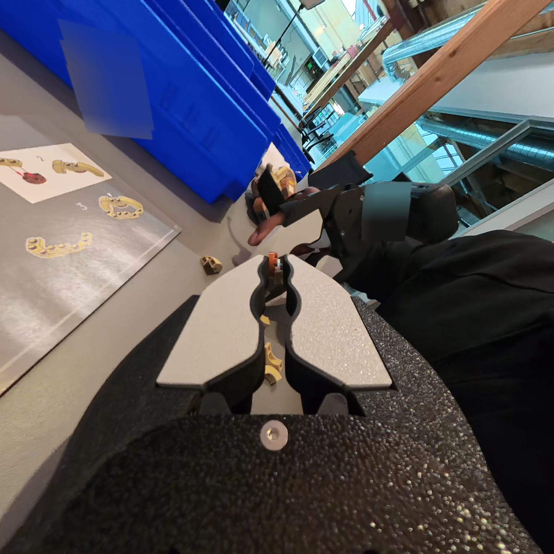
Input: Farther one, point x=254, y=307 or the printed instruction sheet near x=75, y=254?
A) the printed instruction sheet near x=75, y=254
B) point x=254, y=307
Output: A
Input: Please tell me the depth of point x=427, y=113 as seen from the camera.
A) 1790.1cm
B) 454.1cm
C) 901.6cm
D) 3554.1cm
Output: B
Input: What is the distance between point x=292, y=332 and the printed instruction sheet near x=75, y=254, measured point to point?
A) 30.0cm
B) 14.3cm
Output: B
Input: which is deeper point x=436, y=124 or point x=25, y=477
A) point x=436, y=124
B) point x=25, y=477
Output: A
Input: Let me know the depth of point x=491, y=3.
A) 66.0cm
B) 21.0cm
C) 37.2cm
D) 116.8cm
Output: D
